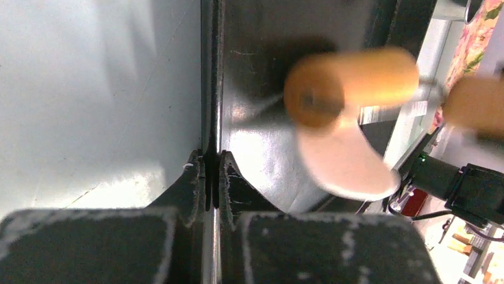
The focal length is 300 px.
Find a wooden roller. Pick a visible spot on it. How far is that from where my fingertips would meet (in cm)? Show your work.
Where the fingertips would meet: at (214, 157), depth: about 14.9 cm
Wooden roller: at (370, 77), depth: about 15.0 cm
Ahead = object depth - fingertip depth = 15.0 - 14.9 = 0.1 cm
Right of the fingertips: about 8.0 cm
Down from the fingertips: about -4.0 cm
Straight-line distance = sqrt(ahead^2 + right^2 + down^2) = sqrt(0.1^2 + 8.0^2 + (-4.0)^2) = 8.9 cm
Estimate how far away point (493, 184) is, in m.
0.436
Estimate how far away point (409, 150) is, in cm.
50.1
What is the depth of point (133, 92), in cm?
11.5
